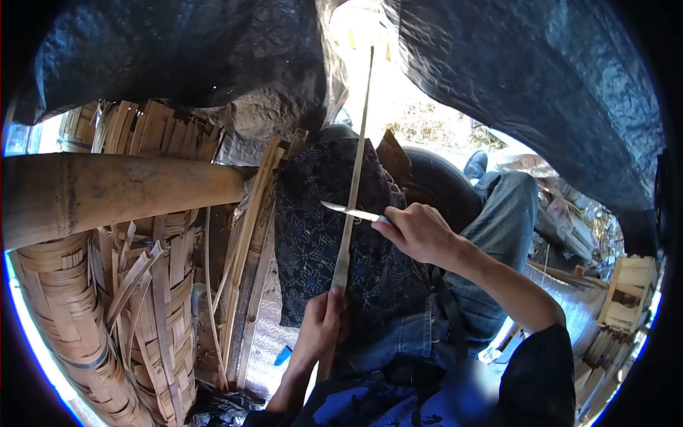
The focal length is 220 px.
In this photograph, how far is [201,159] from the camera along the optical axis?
38.6 centimetres

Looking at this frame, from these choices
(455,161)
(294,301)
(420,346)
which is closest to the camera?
(420,346)

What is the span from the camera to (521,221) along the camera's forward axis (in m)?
0.33

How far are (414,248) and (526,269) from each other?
0.43 metres

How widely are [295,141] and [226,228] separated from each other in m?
0.30

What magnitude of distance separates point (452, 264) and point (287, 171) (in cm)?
31.2

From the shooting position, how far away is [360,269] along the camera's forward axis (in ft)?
1.06

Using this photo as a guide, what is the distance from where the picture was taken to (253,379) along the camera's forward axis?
1.701ft

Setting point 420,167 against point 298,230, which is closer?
point 298,230

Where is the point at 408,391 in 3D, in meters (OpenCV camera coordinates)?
(0.100, 0.261, 0.209)

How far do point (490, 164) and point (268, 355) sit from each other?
134.2 cm

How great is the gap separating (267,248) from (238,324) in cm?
25.8

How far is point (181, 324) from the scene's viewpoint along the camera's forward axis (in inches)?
15.28

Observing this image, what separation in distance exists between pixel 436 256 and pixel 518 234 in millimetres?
225

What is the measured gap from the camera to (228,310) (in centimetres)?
50.1

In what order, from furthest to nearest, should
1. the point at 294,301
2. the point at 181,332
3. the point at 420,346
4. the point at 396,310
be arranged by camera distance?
the point at 181,332, the point at 294,301, the point at 396,310, the point at 420,346

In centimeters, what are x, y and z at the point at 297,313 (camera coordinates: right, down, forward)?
(-6.8, 18.8, 33.8)

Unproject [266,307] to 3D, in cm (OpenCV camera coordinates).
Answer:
(-18.2, 26.4, 49.7)

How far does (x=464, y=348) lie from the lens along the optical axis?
25.9cm

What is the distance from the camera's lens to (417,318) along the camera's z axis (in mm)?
292

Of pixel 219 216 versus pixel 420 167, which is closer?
pixel 219 216

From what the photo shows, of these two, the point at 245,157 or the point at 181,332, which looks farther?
the point at 245,157

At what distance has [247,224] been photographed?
1.523ft
